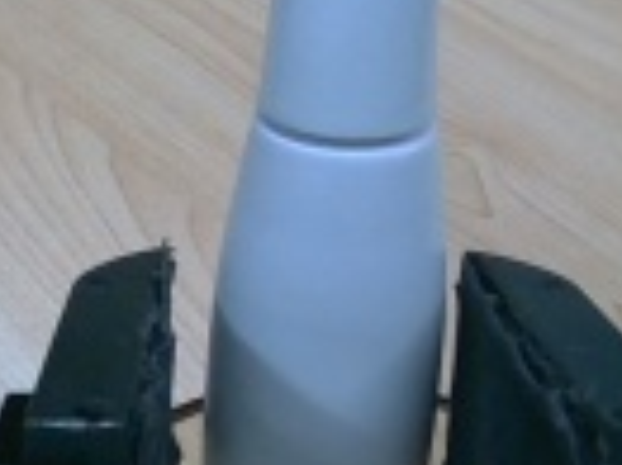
I want to know how far the white slender handle near 339,177 is from the camera. I need it in cm. Leave out the unit. Answer: 8.3
Any idea how far the spot at 92,362 is from the spot at 92,87? I need it in cm. Leave out the unit. Answer: 21.2
Tell me the distance from the camera to the spot at 68,106. I need it in cm. Leave out the unit. Answer: 27.7
What is the depth value of the spot at 92,362? I need it in cm. Leave out the unit. Answer: 8.0
is the spot at 315,130 closer than 20 centimeters to the camera
Answer yes or no. Answer: yes
Which is the more faraway one, the spot at 197,45 or the spot at 130,282? Answer: spot at 197,45
What is the depth value of the spot at 149,2? I need it in cm. Leave out the unit. Answer: 30.2
